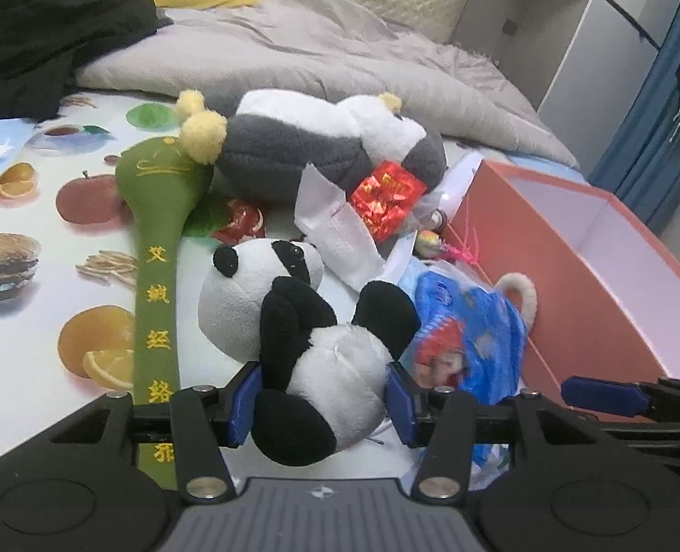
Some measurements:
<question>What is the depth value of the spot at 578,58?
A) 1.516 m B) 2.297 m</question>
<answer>A) 1.516 m</answer>
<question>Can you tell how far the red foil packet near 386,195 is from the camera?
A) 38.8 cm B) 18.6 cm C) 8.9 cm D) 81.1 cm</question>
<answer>A) 38.8 cm</answer>
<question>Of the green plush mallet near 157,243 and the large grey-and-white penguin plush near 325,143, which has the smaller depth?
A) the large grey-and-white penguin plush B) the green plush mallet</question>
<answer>B) the green plush mallet</answer>
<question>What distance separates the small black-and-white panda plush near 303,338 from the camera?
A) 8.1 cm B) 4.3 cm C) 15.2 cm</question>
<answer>C) 15.2 cm</answer>
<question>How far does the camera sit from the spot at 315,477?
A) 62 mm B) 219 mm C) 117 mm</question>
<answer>B) 219 mm</answer>
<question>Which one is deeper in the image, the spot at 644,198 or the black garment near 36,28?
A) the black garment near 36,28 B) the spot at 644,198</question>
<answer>B) the spot at 644,198</answer>
